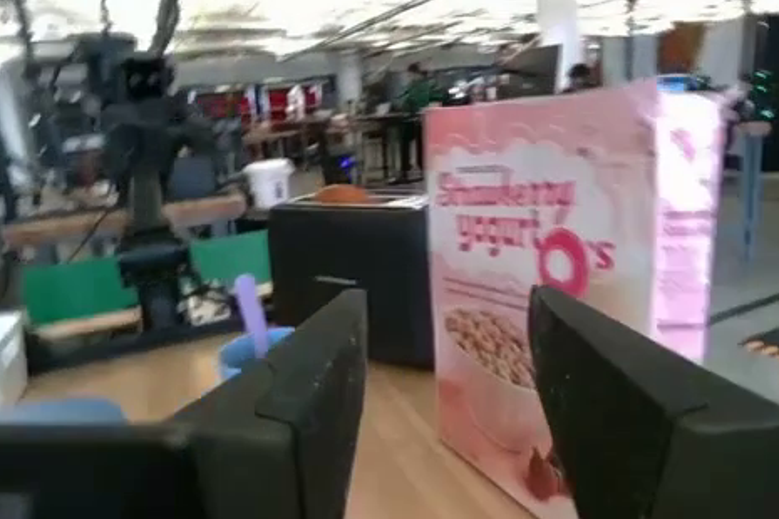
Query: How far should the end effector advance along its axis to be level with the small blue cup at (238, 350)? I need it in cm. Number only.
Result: 28.0
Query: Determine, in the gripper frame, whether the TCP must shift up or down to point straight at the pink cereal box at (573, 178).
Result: down
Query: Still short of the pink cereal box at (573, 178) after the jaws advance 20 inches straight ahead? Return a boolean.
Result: false
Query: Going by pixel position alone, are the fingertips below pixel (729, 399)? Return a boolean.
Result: false
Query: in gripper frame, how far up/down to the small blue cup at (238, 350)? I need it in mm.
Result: down: 193
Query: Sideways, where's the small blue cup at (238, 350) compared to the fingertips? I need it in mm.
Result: left: 130
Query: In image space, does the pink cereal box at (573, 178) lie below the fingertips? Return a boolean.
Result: false
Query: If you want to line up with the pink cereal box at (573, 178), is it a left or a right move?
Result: right
